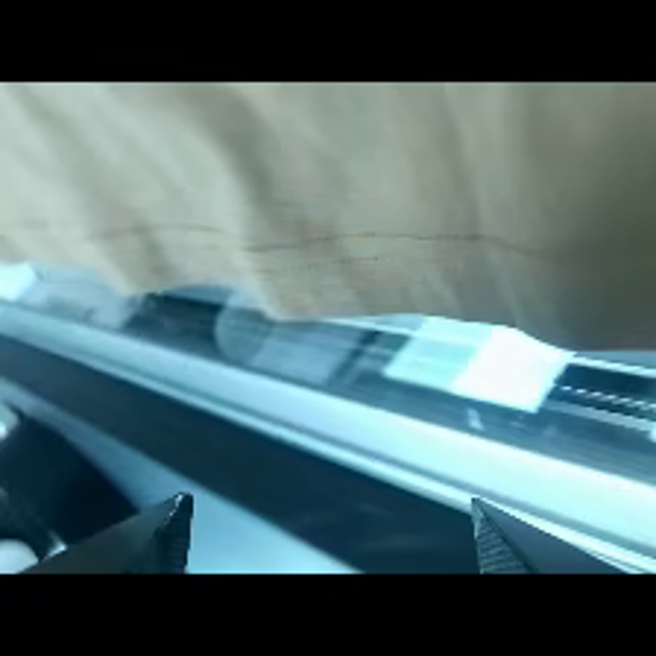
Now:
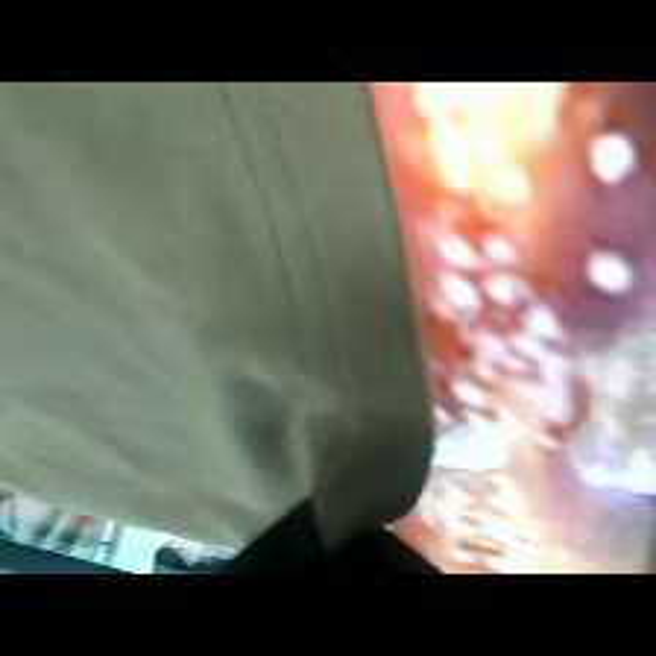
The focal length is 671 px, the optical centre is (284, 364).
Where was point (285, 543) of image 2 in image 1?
on the gripper
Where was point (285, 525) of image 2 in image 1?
on the gripper
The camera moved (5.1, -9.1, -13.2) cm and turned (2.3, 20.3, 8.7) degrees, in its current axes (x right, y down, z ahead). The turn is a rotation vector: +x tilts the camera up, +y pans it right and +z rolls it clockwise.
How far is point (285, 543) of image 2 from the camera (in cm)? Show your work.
Same point in image 1: it moves with the camera, so can't triangulate
Estimated depth ≈ 12.9 cm
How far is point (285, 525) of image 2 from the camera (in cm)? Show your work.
Same point in image 1: it moves with the camera, so can't triangulate
Estimated depth ≈ 14.0 cm
